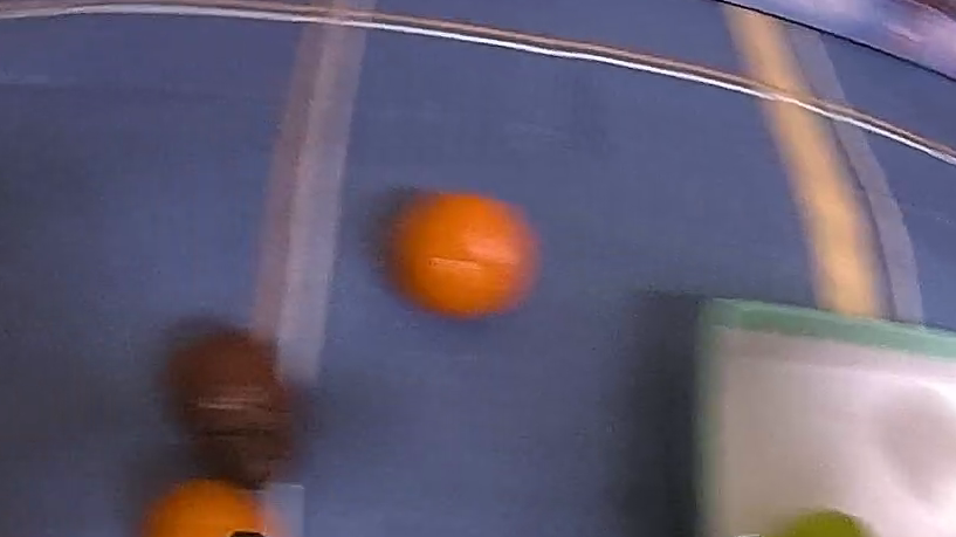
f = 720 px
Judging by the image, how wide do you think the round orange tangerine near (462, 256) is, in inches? It measures about 1.7in.
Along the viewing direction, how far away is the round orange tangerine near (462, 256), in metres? Approximately 0.207m.
